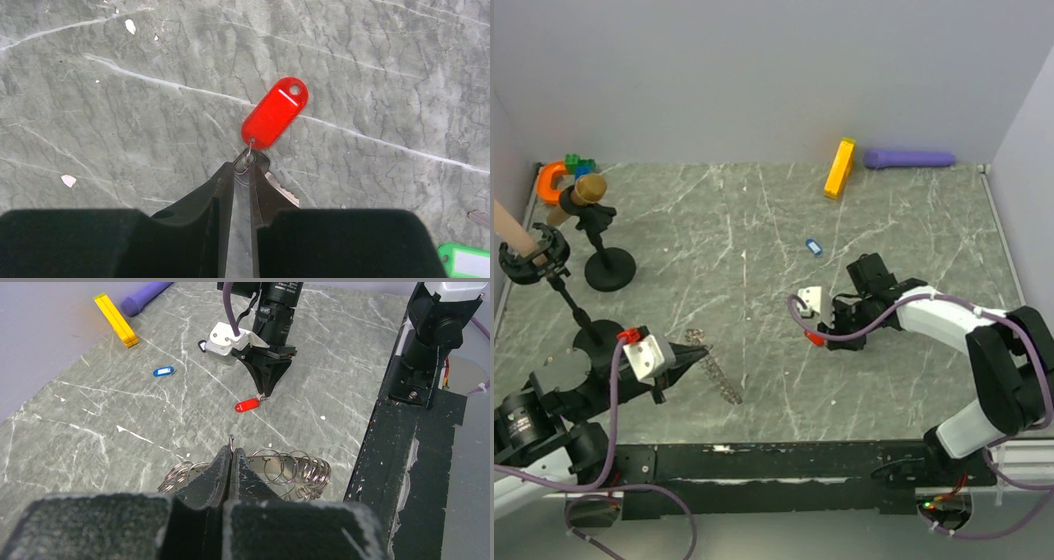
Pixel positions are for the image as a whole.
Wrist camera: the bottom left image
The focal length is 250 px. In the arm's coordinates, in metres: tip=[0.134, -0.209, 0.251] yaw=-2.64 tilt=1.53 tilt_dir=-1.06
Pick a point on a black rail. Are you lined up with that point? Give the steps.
Black rail: at (398, 456)
Where the gripper would land, going straight down: (263, 540)
Gap right in the picture ~ 0.212 m
Gap up in the picture ~ 0.113 m
Picture right, in the arm's axes = (cos(yaw), sin(yaw)) = (cos(-2.64), sin(-2.64)) = (-0.877, -0.481)
Picture up, in the arm's axes = (-sin(yaw), cos(yaw)) = (0.481, -0.877)
Move = gap right * picture right + gap up * picture up = 0.212 * (-0.877, -0.481) + 0.113 * (0.481, -0.877) = (-0.132, -0.201) m
Goal = tip + move = (0.134, -0.209) + (-0.132, -0.201) = (0.002, -0.410) m
Distance to move = sqrt((-0.132)**2 + (-0.201)**2) = 0.240 m
Lined up (within 0.02 m)? 0.240 >= 0.02, so no
